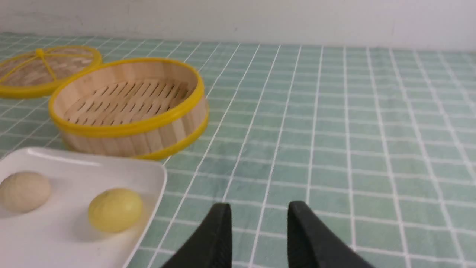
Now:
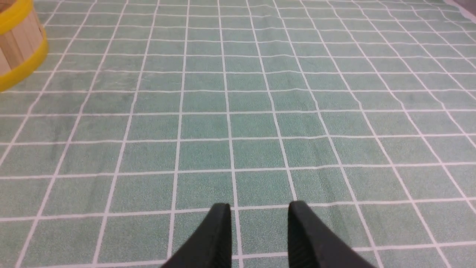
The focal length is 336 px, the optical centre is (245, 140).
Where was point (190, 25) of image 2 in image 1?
[319, 103]
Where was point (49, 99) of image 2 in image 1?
[210, 161]
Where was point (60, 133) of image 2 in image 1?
[217, 191]
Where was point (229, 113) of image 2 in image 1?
[351, 191]
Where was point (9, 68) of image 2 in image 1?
[185, 136]
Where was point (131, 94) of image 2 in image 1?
[269, 165]
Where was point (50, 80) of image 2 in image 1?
[210, 146]
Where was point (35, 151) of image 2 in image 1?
[200, 203]
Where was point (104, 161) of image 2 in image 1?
[249, 220]
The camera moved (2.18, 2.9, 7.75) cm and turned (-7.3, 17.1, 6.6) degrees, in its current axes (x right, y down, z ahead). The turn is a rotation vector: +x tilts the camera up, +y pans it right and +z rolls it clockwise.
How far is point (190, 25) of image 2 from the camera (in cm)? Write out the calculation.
Match in image 1: (319, 103)
Lens distortion: small
With the camera's turn undone = (319, 103) rotated by (7.3, -17.1, -6.6) degrees = (211, 57)
Disparity in y = 57 - 25 = 32 px
Pixels from centre = 57 - 140 = -83 px
Depth = (focal length × move down - pixels from centre × move ahead) / disparity = (336 × 2.9 - (-83) × 7.75) / 32 = (974.4 - (-643.25)) / 32 = 1617.65 / 32 = 50.6 cm
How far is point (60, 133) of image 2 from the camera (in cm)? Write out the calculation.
Match in image 1: (217, 191)
Lens distortion: small
With the camera's turn undone = (217, 191) rotated by (7.3, -17.1, -6.6) degrees = (115, 159)
Disparity in x = 115 - 60 = 55 px
Pixels from centre = 115 - 245 = -130 px
Depth = (focal length × move right - pixels from centre × move ahead) / disparity = (336 × 2.18 - (-130) × 7.75) / 55 = (732.48 - (-1007.5)) / 55 = 1739.98 / 55 = 31.6 cm
